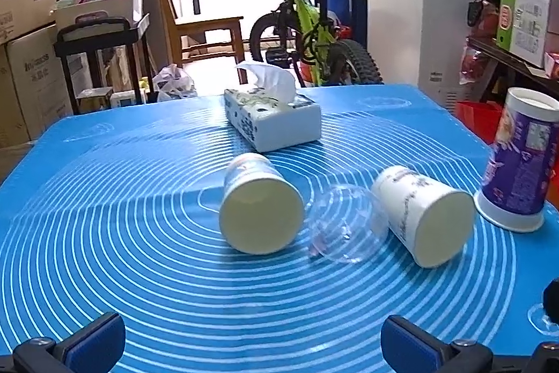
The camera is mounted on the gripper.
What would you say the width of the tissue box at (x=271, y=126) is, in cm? around 6.4 cm
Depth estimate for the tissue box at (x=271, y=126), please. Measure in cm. around 47.1 cm
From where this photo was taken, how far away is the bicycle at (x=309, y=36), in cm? around 112.4 cm
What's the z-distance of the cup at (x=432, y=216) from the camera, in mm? around 279 mm
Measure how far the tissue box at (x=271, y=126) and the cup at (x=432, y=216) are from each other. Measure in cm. around 24.8 cm
